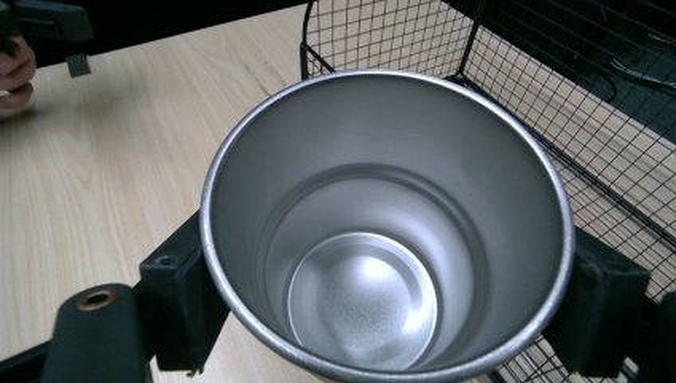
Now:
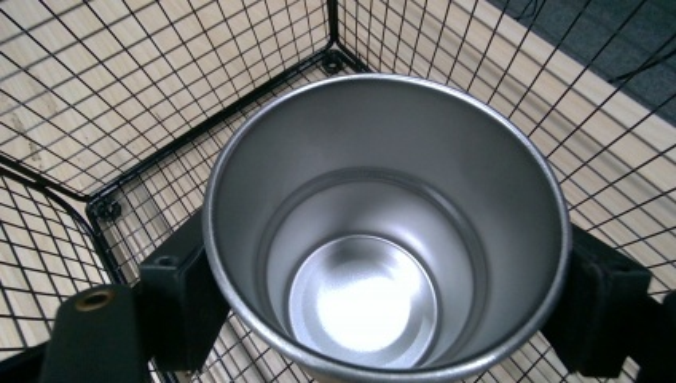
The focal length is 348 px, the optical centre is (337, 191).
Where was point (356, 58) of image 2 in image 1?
[473, 83]
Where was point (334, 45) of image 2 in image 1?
[459, 75]
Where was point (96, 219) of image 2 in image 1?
hidden
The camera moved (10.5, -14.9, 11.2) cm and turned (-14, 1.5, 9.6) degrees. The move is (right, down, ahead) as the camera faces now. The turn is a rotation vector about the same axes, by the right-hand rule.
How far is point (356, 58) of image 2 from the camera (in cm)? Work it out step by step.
In image 1: (473, 83)
Lens distortion: small
Corrected for the turn = (473, 83) rotated by (14, -1.5, -9.6) degrees = (449, -42)
Disparity in y = -42 - 58 = -100 px
Pixels from centre = -42 - 191 = -233 px
Depth = (focal length × move down - pixels from centre × move ahead) / disparity = (348 × (-14.9) - (-233) × 11.2) / (-100) = (-5185.2 - (-2609.6)) / (-100) = -2575.6 / (-100) = 25.8 cm
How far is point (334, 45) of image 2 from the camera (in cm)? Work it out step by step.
In image 1: (459, 75)
Lens distortion: small
Corrected for the turn = (459, 75) rotated by (14, -1.5, -9.6) degrees = (433, -50)
Disparity in x = 433 - 334 = 99 px
Pixels from centre = 433 - 337 = 96 px
Depth = (focal length × move right - pixels from centre × move ahead) / disparity = (348 × 10.5 - 96 × 11.2) / 99 = (3654 - 1075.2) / 99 = 2578.8 / 99 = 26.0 cm
